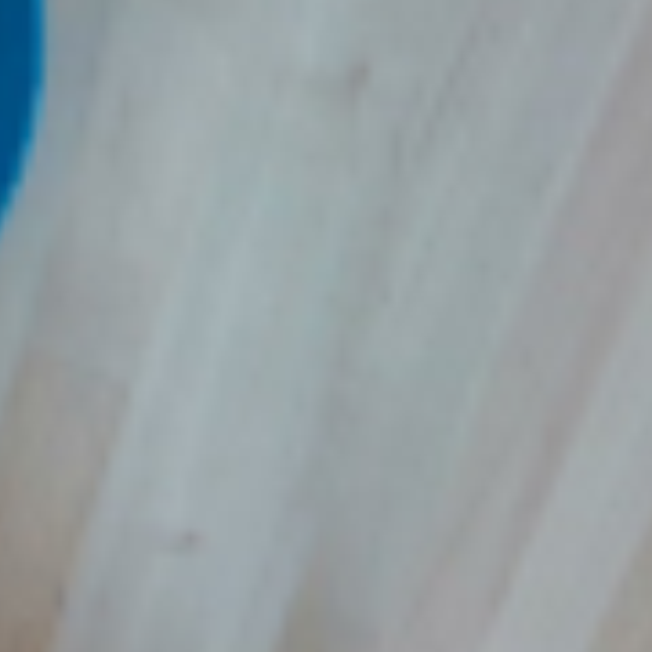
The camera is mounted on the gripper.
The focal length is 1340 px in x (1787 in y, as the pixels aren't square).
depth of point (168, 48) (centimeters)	34
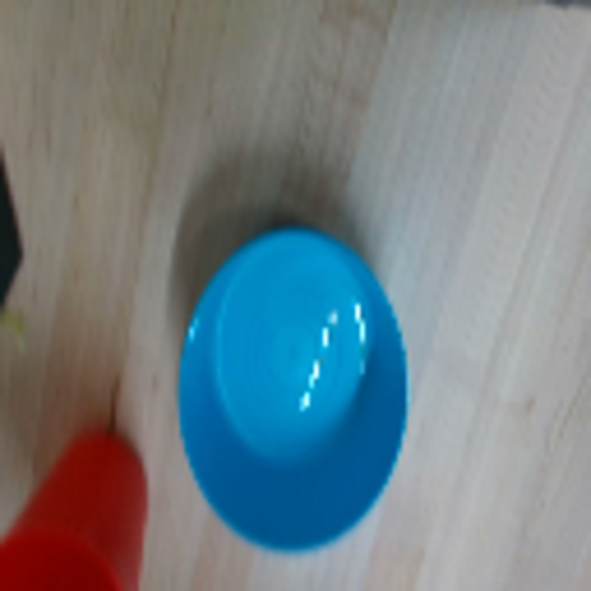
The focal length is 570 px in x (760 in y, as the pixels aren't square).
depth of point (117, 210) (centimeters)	31
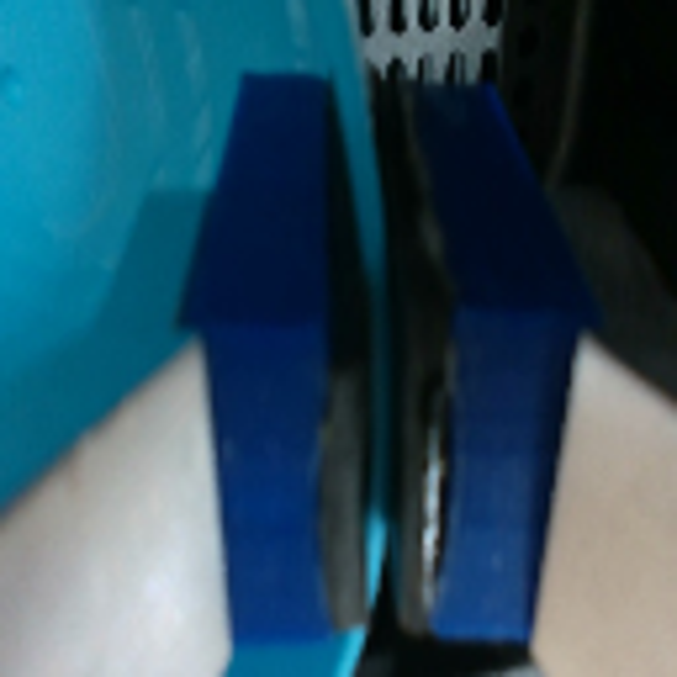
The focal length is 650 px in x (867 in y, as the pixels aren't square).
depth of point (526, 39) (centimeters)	21
